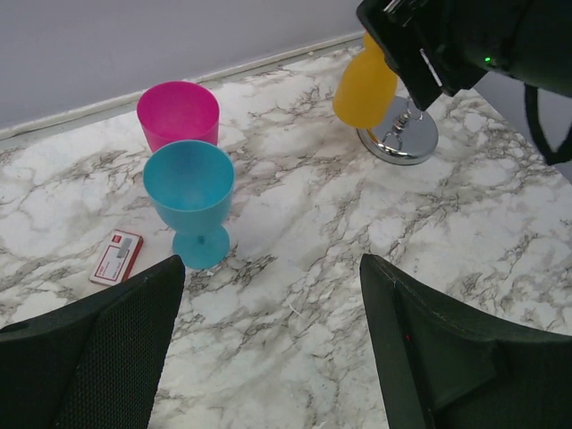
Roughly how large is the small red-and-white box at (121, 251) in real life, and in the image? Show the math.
Physical span ~ 7.0 cm
Opposite edges: (105, 284), (130, 233)
Span in pixels = sqrt((130 - 105)**2 + (284 - 233)**2) = 57 px
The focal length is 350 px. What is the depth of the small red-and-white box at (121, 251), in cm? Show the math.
Distance = focal length * physical span / span in pixels = 350 * 7.0 / 57 = 43.0 cm
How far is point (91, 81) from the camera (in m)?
0.530
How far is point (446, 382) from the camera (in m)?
0.072
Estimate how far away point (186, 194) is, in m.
0.387
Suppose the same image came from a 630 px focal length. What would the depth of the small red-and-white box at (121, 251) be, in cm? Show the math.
Distance = focal length * physical span / span in pixels = 630 * 7.0 / 57 = 77.4 cm
